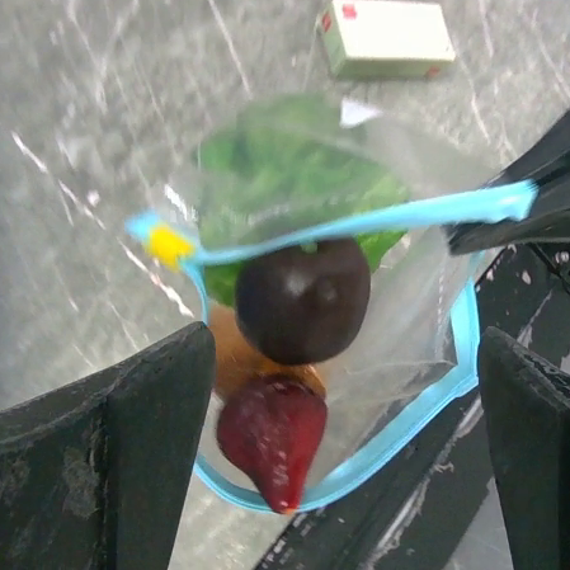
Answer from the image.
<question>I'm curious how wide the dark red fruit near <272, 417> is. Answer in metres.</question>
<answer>0.045</answer>
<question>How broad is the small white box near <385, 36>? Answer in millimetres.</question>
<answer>65</answer>
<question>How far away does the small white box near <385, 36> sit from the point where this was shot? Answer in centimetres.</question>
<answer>47.0</answer>
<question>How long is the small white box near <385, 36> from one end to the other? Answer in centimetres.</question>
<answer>11.8</answer>
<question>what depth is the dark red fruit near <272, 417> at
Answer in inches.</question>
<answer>9.2</answer>
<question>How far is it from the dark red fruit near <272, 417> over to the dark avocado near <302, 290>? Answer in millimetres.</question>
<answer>58</answer>
